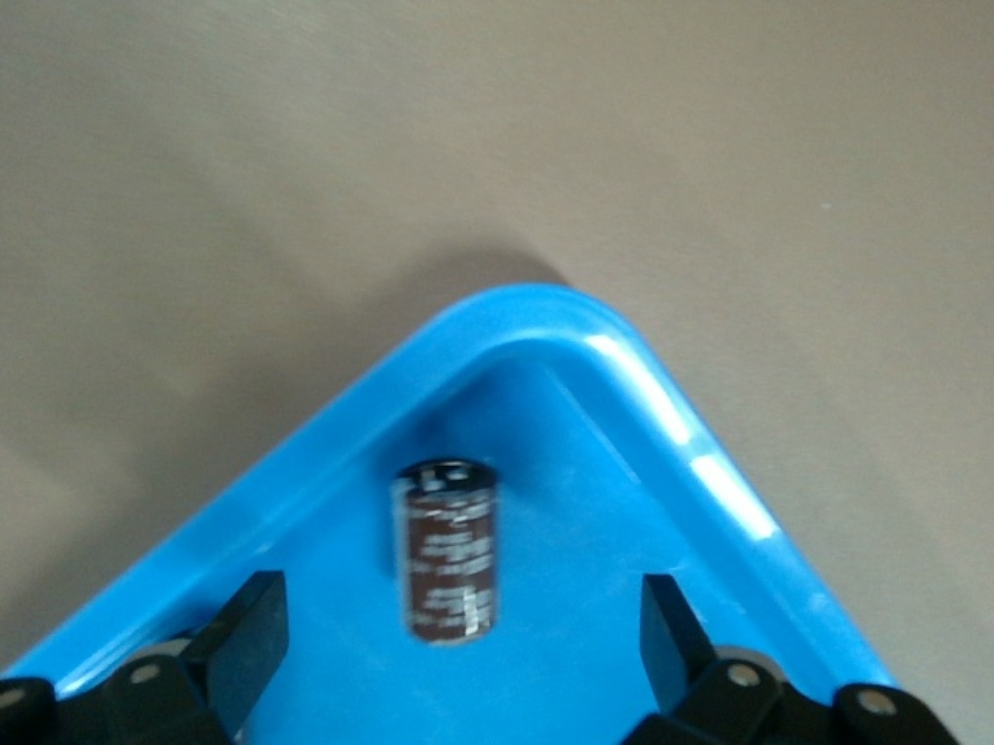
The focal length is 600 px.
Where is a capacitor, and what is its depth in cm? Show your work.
Pixel: (448, 550)
Edges: (445, 460), (445, 643)
Size in pixels = 643 - 460 = 183 px
Physical size ≈ 4.9 cm
Depth = focal length × physical size / size in pixels = 600 × 4.9 / 183 = 16.1 cm
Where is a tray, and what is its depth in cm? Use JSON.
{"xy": [530, 320], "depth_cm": 14.6}
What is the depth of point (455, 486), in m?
0.157
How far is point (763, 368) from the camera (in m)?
0.190
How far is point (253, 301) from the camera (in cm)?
17.0
